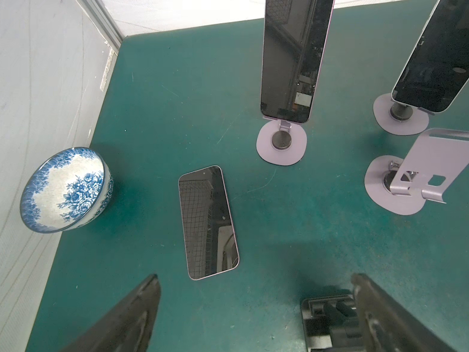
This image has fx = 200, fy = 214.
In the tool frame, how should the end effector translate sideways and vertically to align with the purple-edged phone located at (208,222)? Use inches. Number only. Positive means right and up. (-2.7, -4.0)
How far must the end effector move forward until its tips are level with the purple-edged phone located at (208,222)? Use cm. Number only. 16.6
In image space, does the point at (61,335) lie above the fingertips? no
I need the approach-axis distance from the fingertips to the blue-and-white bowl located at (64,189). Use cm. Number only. 21.2
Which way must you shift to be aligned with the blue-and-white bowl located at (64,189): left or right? left
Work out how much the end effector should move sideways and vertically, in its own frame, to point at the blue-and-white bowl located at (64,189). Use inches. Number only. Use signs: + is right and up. (-12.0, -3.1)
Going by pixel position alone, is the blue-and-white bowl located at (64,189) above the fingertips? yes
